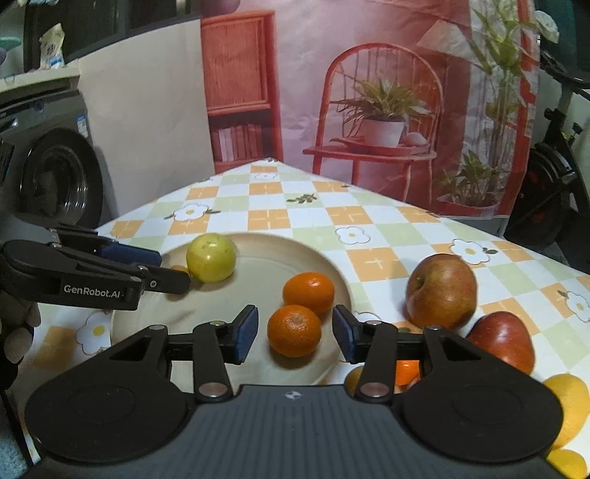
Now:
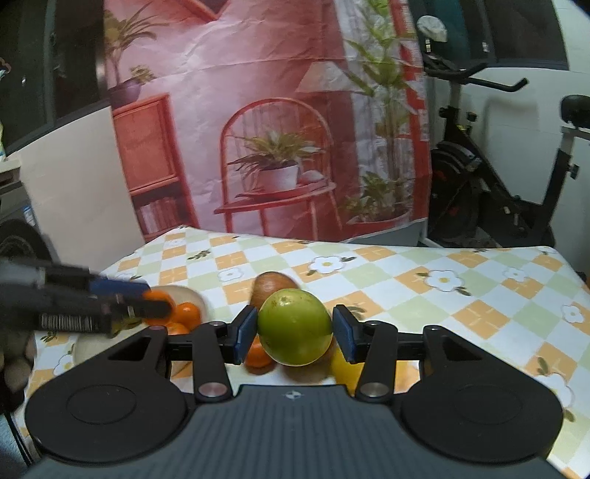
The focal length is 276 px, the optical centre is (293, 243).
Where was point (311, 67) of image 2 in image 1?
[436, 24]
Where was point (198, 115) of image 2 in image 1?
[306, 42]
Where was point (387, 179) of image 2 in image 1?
[486, 164]
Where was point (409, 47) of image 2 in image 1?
[529, 37]
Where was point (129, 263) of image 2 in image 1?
[203, 191]
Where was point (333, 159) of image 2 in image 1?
[439, 127]
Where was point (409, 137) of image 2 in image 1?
[515, 128]
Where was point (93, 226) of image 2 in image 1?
[154, 145]
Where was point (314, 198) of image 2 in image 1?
[412, 163]
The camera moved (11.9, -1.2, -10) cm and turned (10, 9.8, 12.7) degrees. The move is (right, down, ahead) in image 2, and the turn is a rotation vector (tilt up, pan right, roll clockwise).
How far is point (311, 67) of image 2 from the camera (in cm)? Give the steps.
In image 1: (436, 24)
Lens distortion: too large to triangulate
Depth: about 83.6 cm
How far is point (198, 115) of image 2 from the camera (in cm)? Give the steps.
In image 1: (306, 42)
Lens distortion: too large to triangulate
Depth: about 78.7 cm
